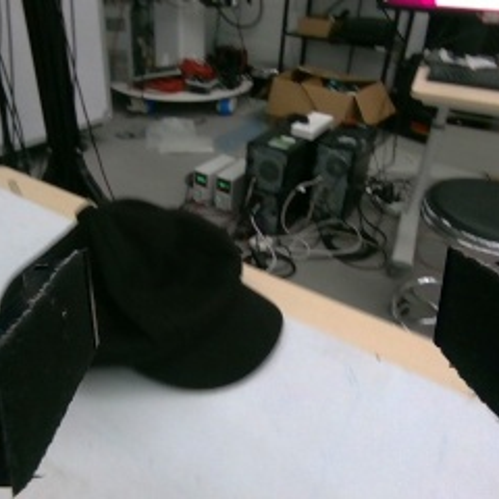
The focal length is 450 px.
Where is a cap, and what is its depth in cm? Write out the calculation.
Location: (179, 298)
Edge pixels: (174, 208), (193, 388)
Size in the image = sqrt((193 - 174)**2 + (388 - 208)**2) = 181 px
Actual size ~ 16.8 cm
Depth = focal length * actual size / size in the image = 450 * 16.8 / 181 = 41.8 cm
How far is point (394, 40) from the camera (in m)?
2.638
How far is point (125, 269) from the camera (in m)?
0.383
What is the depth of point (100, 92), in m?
2.430
